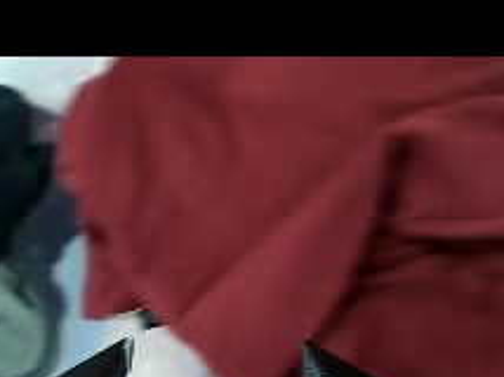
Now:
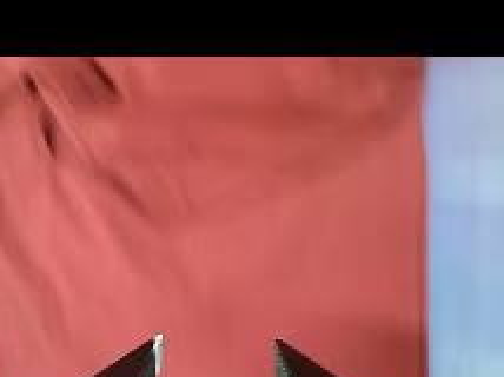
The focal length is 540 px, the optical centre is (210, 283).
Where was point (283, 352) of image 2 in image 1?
on the gripper
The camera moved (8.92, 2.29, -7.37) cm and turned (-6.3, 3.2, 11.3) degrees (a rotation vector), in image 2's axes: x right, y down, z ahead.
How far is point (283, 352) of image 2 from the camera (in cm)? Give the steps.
Match in image 1: it moves with the camera, so can't triangulate
Depth by eye ≈ 15.5 cm
